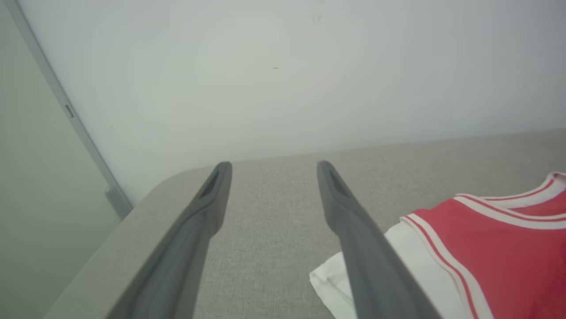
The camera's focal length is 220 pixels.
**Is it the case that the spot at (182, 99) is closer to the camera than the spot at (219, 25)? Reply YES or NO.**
NO

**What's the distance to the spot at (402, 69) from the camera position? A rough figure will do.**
52 cm

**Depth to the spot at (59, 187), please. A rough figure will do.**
57 cm

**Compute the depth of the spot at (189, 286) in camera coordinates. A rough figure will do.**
6 cm

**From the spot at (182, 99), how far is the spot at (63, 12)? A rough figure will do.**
35 cm

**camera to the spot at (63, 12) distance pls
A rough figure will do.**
50 cm

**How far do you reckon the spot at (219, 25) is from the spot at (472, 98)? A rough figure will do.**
66 cm

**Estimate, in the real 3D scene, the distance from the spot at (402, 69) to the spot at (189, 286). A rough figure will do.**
61 cm

